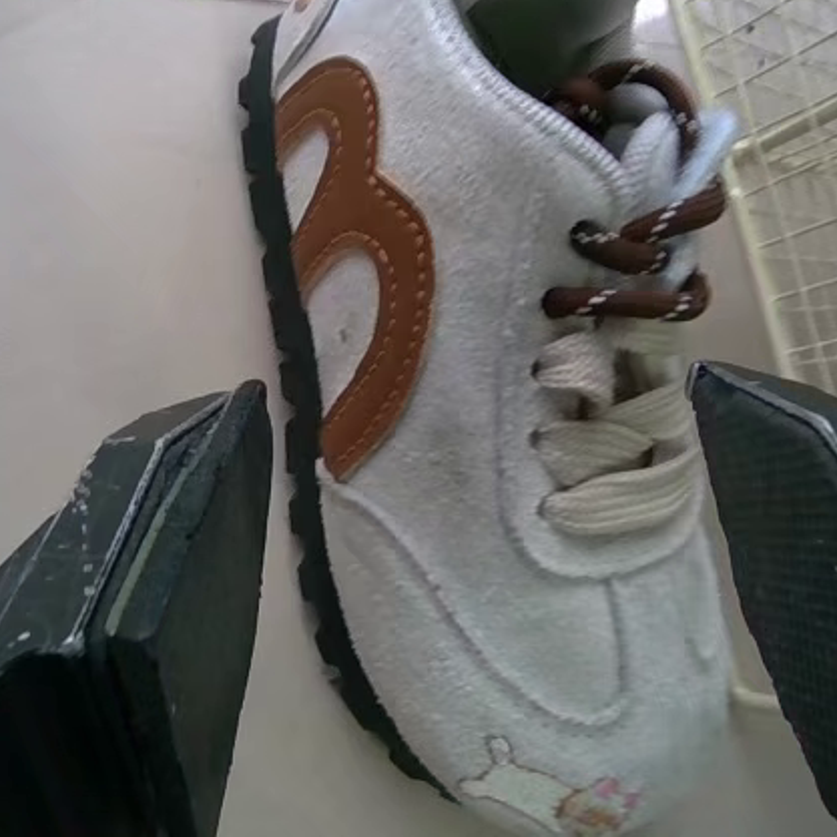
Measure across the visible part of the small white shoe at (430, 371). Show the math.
Actual size ≈ 7.8 cm
Opposite edges: (282, 390), (676, 340)
Apparent size = √((676 - 282)² + (390 - 340)²) = 397 px
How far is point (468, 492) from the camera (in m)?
0.135
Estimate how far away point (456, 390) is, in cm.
13.6
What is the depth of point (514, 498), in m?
0.133
